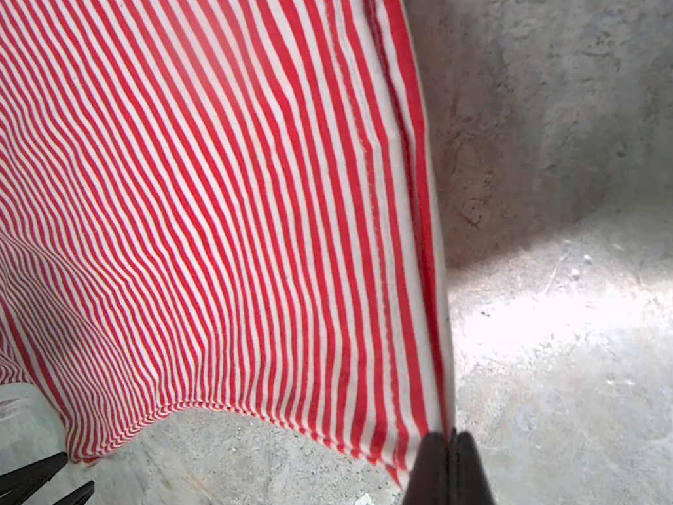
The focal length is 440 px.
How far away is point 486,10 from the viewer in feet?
0.36

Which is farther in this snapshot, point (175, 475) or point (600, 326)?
point (175, 475)

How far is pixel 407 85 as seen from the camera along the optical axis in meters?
0.13

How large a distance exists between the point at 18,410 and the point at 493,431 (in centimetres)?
44.5

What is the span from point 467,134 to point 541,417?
9.5cm

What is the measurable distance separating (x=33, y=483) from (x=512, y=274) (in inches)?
15.45

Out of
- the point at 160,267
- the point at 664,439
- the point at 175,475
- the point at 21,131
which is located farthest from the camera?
the point at 175,475

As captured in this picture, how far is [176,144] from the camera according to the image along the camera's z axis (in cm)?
21.1

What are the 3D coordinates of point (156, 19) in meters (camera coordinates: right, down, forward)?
(-0.069, -0.087, 0.189)

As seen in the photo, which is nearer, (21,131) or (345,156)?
(345,156)

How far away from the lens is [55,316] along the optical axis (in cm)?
36.1

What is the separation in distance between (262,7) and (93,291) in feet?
0.71

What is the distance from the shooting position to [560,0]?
9.6 cm

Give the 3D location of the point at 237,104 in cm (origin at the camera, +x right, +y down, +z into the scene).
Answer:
(-3.5, -5.4, 17.8)

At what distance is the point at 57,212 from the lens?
0.986 feet

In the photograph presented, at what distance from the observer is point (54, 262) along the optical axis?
327mm

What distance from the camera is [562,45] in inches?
3.94

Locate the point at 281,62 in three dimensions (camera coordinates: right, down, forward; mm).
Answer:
(-18, -62, 157)

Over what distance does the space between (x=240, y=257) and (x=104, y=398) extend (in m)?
0.20

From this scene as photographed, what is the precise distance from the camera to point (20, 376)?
17.13 inches

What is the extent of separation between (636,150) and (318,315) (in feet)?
0.44

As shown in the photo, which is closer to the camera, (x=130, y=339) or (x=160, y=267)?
(x=160, y=267)

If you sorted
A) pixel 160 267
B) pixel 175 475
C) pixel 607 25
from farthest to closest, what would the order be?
1. pixel 175 475
2. pixel 160 267
3. pixel 607 25
